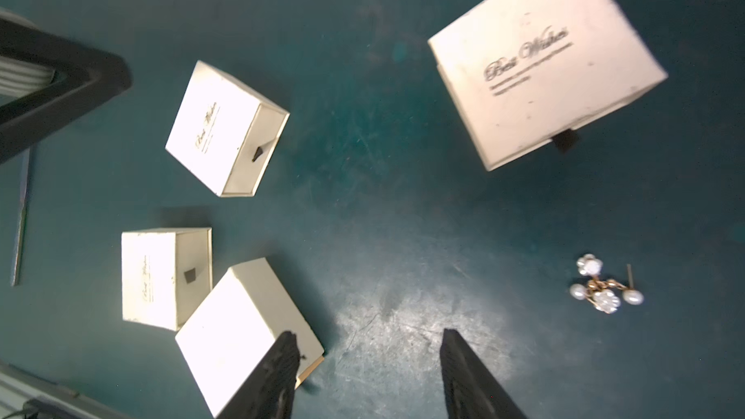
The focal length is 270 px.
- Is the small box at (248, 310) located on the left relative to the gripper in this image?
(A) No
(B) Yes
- (B)
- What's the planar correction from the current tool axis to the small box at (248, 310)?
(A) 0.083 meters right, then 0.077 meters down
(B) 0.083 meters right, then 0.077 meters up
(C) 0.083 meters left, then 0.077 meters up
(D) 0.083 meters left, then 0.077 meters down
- (D)
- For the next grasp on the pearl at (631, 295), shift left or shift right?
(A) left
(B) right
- (B)
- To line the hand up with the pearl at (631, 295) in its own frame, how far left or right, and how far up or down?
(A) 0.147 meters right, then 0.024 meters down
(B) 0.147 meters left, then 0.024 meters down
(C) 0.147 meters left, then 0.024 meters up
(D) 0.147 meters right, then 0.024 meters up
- (A)
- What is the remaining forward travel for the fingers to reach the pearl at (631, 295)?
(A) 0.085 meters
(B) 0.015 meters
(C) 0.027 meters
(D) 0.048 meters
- (D)
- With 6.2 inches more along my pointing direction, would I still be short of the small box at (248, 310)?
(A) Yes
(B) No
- (B)
